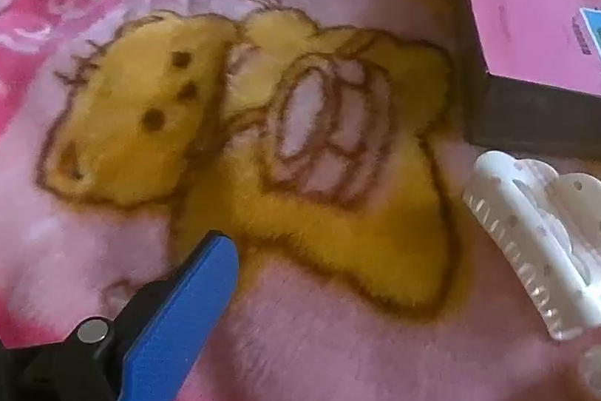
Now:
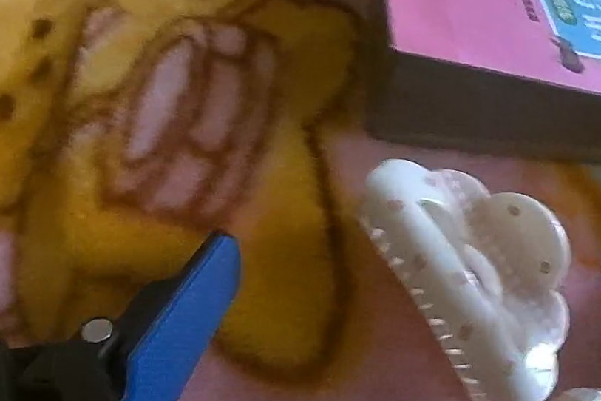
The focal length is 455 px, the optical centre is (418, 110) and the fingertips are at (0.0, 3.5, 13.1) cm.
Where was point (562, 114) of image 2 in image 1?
out of view
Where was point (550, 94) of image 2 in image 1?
out of view
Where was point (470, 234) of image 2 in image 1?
[547, 204]
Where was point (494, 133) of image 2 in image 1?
[561, 138]
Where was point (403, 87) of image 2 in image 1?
[495, 101]
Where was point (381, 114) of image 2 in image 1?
[477, 123]
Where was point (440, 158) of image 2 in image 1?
[522, 154]
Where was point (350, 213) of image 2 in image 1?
[456, 195]
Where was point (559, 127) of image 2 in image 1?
out of view
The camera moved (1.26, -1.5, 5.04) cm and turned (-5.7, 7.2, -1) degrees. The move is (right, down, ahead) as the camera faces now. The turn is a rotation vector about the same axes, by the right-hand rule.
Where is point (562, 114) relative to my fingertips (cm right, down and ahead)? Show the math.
Match in image 1: out of view, so can't triangulate
Depth by eye: about 14.9 cm
Right of the camera: about 4.9 cm
Down from the camera: about 0.1 cm
Offset = (right, down, depth) - fingertips = (4.9, 0.1, 14.9) - (0.0, 3.5, 13.1) = (4.9, -3.4, 1.8) cm
Between the fingers? no
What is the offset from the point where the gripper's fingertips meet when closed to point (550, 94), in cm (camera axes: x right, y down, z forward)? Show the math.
Match in image 1: out of view, so can't triangulate
Depth by eye: about 14.1 cm
Right of the camera = (x - centre x) * depth / focal length = (550 - 418) * 14.1 / 455 = 4.1 cm
Down from the camera = (y - centre y) * depth / focal length = (94 - 110) * 14.1 / 455 = -0.5 cm
Offset = (right, down, depth) - fingertips = (4.1, -0.5, 14.1) - (0.0, 3.5, 13.1) = (4.1, -4.0, 1.0) cm
Between the fingers? no
